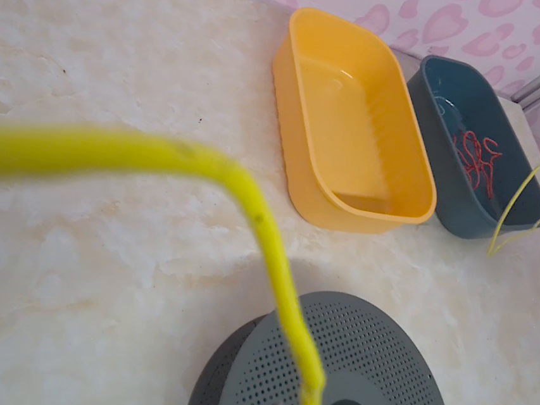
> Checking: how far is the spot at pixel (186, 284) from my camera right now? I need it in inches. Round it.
14
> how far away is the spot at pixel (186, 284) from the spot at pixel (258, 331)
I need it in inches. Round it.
3
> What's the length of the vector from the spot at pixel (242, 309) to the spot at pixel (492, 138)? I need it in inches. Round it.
18
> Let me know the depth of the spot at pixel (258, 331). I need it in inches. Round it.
12
